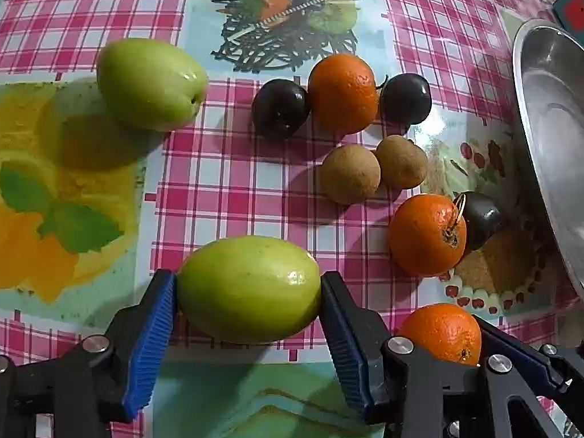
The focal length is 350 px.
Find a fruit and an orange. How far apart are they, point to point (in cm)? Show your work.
Fruit: at (242, 289), depth ~ 10.7 cm
Orange: at (340, 86), depth ~ 13.6 cm
Offset across the image ~ 8.4 cm
Depth offset = 13.6 - 10.7 = 2.9 cm
Straight-line distance = sqrt(offset across the image**2 + depth offset**2) = sqrt(8.4**2 + 2.9**2) = 8.9 cm
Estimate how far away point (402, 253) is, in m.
0.14
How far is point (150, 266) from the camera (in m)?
0.14
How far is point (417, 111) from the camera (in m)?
0.16
